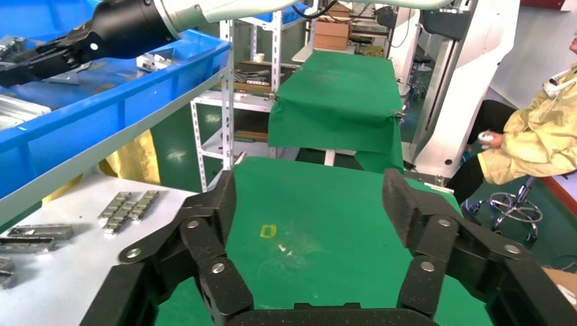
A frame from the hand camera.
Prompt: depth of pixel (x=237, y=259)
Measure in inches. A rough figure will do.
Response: About 19 inches.

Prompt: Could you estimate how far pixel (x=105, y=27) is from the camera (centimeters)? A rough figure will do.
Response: About 34 centimeters.

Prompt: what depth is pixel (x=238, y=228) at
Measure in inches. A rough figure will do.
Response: About 22 inches.

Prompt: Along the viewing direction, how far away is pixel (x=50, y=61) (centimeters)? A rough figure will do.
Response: About 33 centimeters.

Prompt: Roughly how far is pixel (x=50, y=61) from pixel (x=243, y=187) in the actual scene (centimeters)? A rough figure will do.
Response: About 40 centimeters.

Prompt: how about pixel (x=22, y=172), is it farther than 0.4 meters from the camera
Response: No.

